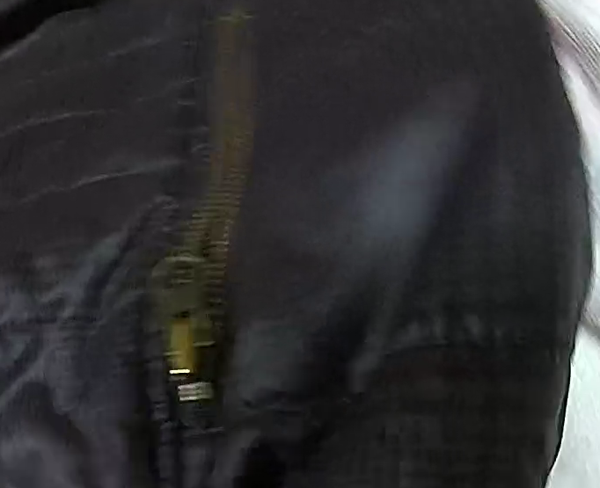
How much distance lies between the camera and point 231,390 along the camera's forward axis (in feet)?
0.341

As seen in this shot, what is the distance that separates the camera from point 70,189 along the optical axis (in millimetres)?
146

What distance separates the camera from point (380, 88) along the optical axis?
13.5 cm

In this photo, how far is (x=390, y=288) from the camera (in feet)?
0.350

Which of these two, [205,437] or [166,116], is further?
[166,116]

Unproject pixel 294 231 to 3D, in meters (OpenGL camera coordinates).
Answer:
(-0.001, 0.003, -0.117)

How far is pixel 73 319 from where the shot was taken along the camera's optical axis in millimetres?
119

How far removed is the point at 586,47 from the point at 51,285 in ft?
0.533

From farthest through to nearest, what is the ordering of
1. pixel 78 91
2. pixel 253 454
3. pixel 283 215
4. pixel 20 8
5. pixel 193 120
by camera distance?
pixel 20 8, pixel 78 91, pixel 193 120, pixel 283 215, pixel 253 454

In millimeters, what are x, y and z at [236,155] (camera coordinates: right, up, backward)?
(-15, 23, -135)

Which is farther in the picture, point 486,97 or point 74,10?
point 74,10

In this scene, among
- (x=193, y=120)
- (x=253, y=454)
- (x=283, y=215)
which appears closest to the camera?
(x=253, y=454)

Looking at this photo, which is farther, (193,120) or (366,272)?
(193,120)

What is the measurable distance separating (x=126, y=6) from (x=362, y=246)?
18.3 cm

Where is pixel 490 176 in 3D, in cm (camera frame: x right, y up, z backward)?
(4.1, 1.7, -11.3)

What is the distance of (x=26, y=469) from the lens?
10.2cm

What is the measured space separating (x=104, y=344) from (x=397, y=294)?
0.210 feet

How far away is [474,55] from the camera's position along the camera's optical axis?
0.136 meters

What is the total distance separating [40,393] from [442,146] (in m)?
0.107

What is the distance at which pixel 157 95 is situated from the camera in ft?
0.539

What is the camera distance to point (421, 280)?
106mm

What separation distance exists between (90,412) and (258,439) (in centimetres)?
3.8
